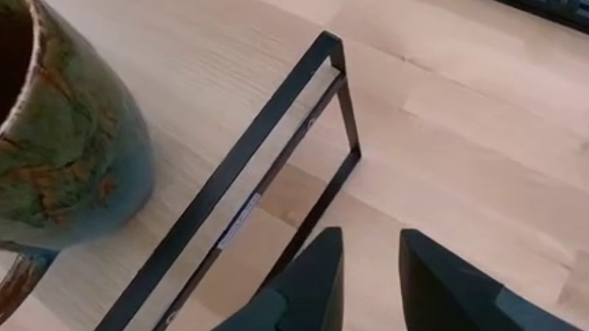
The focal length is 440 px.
Prompt: Give the sideways, vertical and forward/back distances from the fingertips to the light blue handled mug.
Response: 11.1 centimetres to the left / 1.1 centimetres up / 4.1 centimetres forward

